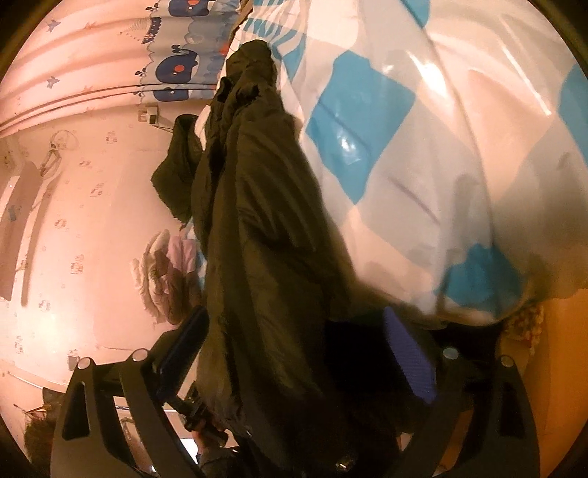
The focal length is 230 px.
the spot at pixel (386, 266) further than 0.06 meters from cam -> yep
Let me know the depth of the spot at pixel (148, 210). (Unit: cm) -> 109.8 centimeters
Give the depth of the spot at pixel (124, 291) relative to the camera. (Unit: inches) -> 34.7 inches
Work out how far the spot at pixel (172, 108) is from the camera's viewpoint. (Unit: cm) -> 104.4 centimeters
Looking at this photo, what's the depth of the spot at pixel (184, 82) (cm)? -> 82.1 centimeters
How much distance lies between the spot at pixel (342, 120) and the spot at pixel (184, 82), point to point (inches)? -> 48.2 inches
